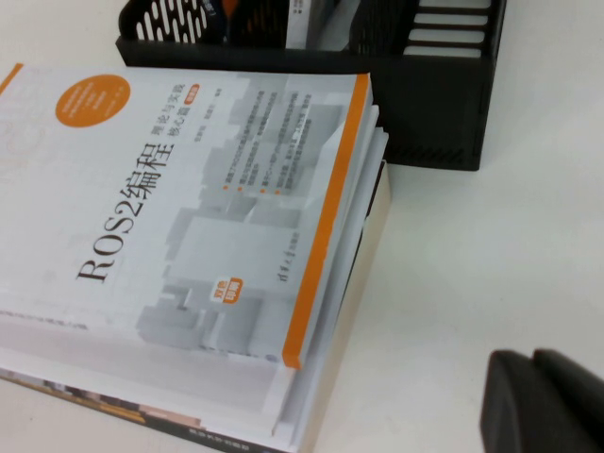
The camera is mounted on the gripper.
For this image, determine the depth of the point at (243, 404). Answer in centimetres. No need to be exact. 27 centimetres
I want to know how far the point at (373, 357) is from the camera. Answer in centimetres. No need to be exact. 34 centimetres
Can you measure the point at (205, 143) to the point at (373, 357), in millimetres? 163 millimetres
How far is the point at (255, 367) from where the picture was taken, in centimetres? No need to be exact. 27 centimetres
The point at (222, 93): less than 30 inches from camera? yes
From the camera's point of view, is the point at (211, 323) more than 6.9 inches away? yes
